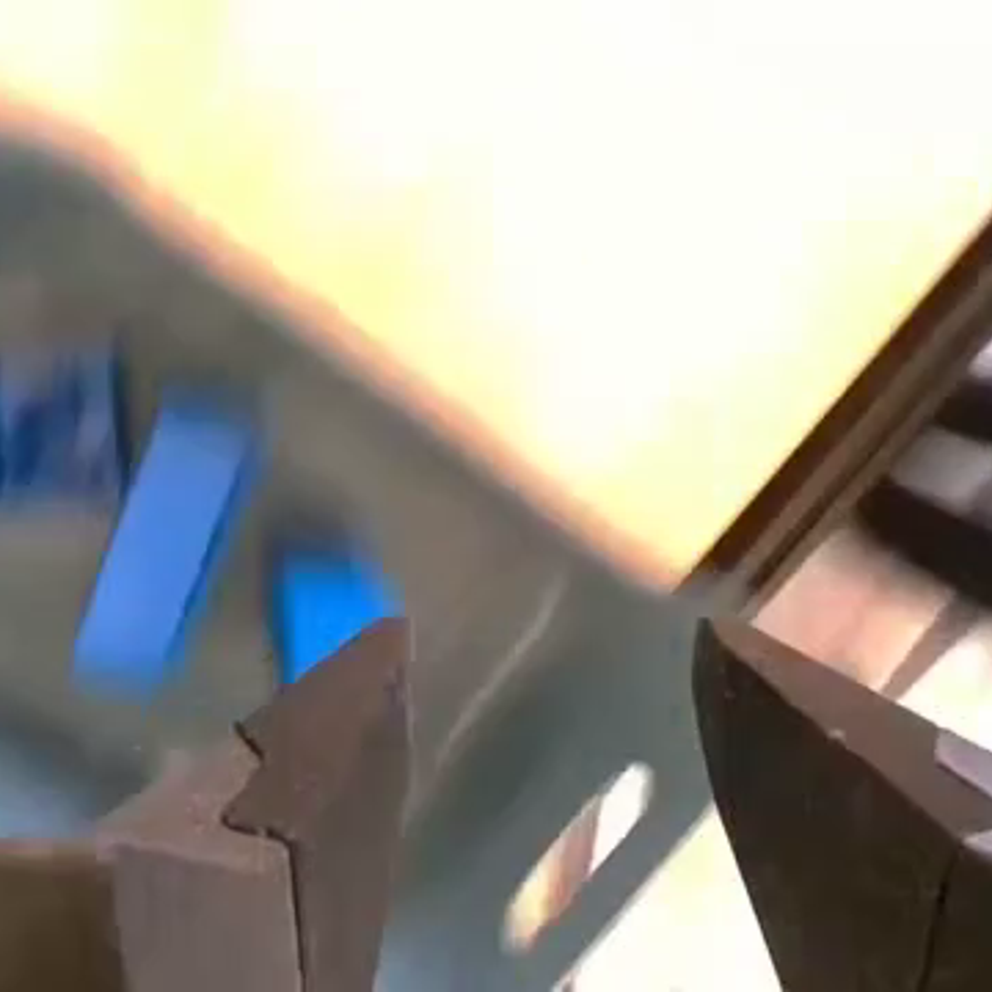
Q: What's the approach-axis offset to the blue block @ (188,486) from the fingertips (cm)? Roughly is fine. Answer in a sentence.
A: Only counting the approach direction, the blue block @ (188,486) is forward of the fingertip plane by 9 cm.
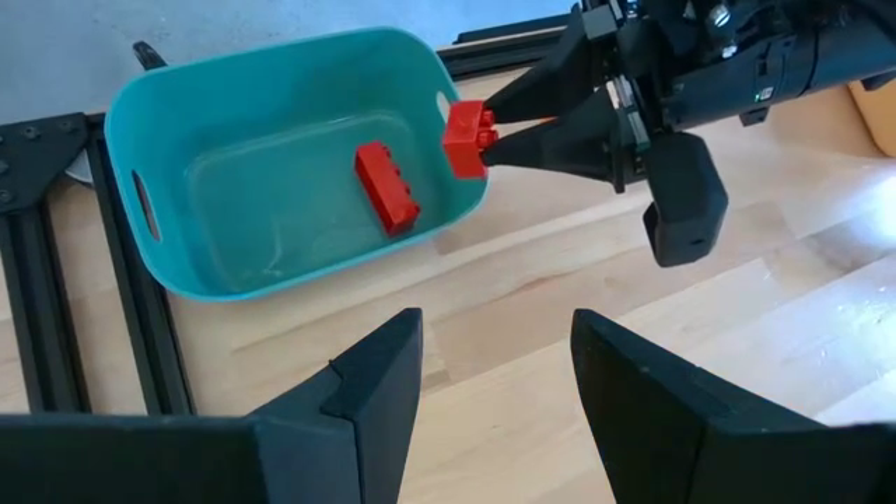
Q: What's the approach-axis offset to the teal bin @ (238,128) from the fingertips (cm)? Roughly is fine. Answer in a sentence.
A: Only counting the approach direction, the teal bin is forward of the fingertip plane by 25 cm.
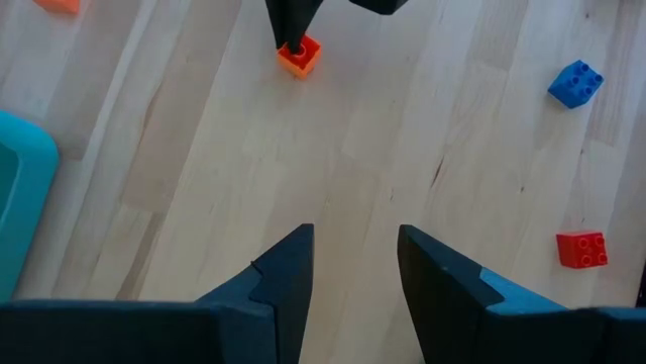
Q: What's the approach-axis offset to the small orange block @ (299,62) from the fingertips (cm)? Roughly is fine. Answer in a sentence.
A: Only counting the approach direction, the small orange block @ (299,62) is forward of the fingertip plane by 24 cm.
